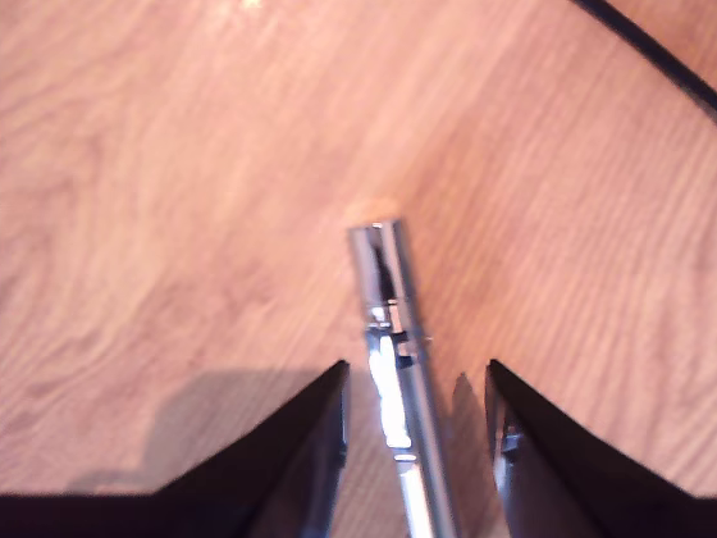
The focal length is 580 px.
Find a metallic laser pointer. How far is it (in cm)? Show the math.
Location: (396, 349)
Edge pixels: (381, 397), (431, 388)
Size in the image = √((431 - 381)² + (397 - 388)²) = 51 px
Actual size ≈ 1.4 cm
Depth = focal length · actual size / size in the image = 580 · 1.4 / 51 = 15.9 cm
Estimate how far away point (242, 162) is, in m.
0.158
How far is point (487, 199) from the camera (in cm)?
17.2
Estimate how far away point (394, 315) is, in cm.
16.3
